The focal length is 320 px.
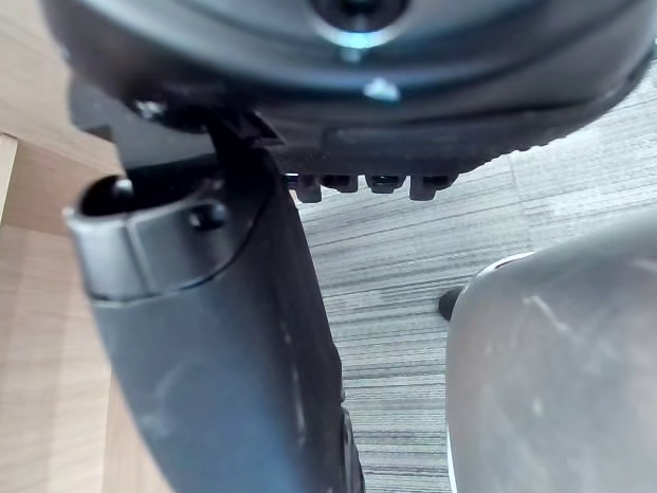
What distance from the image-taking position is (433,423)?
1.780ft

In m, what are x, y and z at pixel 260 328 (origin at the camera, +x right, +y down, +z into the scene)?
(-0.012, 0.014, 0.055)

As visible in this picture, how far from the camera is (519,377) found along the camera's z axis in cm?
7.6

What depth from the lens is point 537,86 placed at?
0.171ft

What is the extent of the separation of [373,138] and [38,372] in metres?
0.792

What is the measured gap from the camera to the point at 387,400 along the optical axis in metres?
0.582

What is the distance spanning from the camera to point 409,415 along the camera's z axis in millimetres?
561

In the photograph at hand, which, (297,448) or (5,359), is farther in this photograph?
(5,359)

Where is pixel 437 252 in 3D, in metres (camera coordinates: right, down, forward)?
(0.207, 0.013, 0.600)

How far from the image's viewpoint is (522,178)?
0.566m

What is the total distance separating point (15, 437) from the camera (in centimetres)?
54.0

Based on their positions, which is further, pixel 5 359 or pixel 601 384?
pixel 5 359

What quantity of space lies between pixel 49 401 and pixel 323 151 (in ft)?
2.663

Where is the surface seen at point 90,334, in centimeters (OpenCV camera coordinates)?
(-51.1, 19.1, 69.1)

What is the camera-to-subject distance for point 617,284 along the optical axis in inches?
2.92

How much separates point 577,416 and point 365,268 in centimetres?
59.4

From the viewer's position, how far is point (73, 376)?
2.132 ft

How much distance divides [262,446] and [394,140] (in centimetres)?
6.4

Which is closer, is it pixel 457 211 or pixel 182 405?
pixel 182 405

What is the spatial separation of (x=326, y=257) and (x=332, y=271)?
3.5cm

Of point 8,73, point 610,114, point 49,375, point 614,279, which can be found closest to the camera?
point 614,279

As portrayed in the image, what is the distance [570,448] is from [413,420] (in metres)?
0.550

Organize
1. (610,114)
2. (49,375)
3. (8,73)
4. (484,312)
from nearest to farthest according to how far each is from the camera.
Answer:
1. (484,312)
2. (8,73)
3. (610,114)
4. (49,375)
